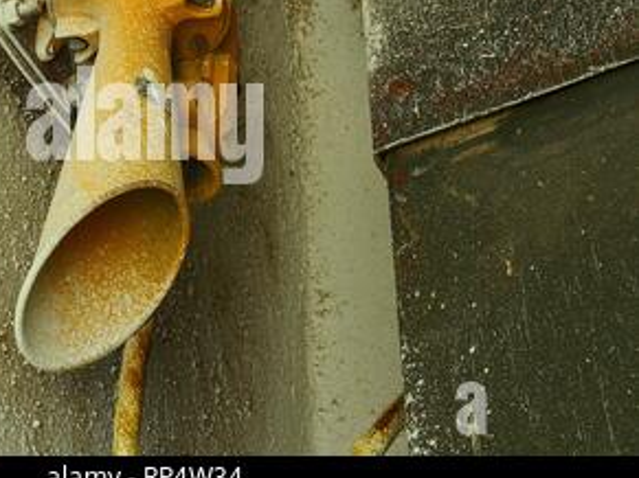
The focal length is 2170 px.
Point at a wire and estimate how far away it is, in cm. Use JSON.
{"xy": [130, 393], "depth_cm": 122.9}
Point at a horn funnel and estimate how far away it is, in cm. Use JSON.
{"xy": [126, 115], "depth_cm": 114.0}
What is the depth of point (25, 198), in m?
1.243
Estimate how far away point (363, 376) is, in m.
1.608
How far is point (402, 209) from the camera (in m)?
1.277
